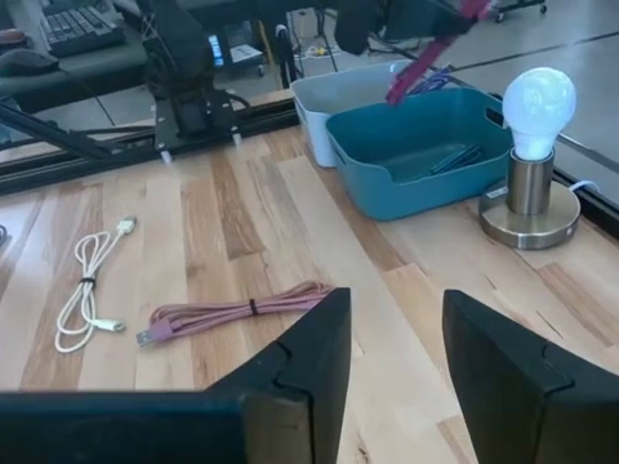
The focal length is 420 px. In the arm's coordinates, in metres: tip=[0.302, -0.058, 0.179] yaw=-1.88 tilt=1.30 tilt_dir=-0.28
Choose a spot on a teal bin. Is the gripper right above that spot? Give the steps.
Teal bin: at (451, 157)
Spot straight below the gripper: below the picture
Offset right in the picture ≈ 0.087 m
Offset up in the picture ≈ 0.388 m
Picture right, in the arm's axes = (cos(yaw), sin(yaw)) = (cos(-1.88), sin(-1.88)) = (-0.304, -0.953)
Picture up, in the arm's axes = (-sin(yaw), cos(yaw)) = (0.953, -0.304)
Move = offset right × picture right + offset up × picture up = 0.087 × (-0.304, -0.953) + 0.388 × (0.953, -0.304) = (0.343, -0.201) m
Goal = tip + move = (0.302, -0.058) + (0.343, -0.201) = (0.645, -0.259) m
Distance to move = √(0.343² + (-0.201)²) = 0.398 m
Lined up (within 0.02 m)? 0.398 ≥ 0.02, so no
